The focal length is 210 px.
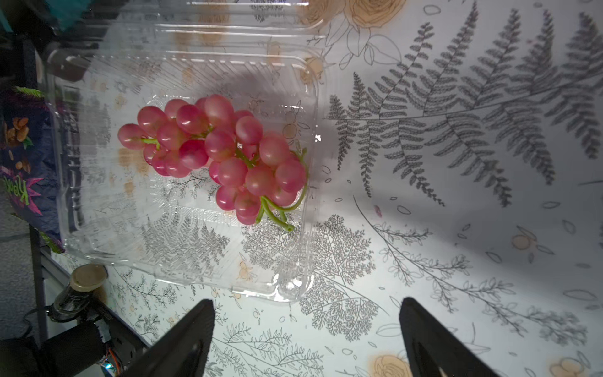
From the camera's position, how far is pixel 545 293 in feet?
0.363

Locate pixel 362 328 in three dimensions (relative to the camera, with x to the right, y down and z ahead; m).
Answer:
(0.043, 0.096, 0.157)

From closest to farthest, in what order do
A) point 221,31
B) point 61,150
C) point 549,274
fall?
point 549,274 → point 221,31 → point 61,150

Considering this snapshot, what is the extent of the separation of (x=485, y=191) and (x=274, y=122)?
5.81 inches

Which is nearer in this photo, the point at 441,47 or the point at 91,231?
the point at 441,47

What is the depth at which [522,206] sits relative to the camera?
11.2 cm

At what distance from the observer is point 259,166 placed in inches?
5.28

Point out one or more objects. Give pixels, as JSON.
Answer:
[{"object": "open clear box", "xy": [182, 260]}]

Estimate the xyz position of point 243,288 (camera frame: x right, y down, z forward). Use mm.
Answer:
(-59, 90, 207)

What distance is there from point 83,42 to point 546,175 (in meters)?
0.280

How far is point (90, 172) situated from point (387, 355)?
45.5 cm

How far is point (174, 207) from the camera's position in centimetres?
24.5

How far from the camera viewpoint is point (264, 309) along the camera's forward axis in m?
0.198

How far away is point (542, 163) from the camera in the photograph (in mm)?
107

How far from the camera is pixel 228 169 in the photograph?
13.6cm

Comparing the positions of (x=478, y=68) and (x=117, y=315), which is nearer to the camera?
(x=478, y=68)

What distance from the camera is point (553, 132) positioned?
0.104 m

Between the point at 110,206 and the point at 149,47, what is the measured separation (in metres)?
0.220
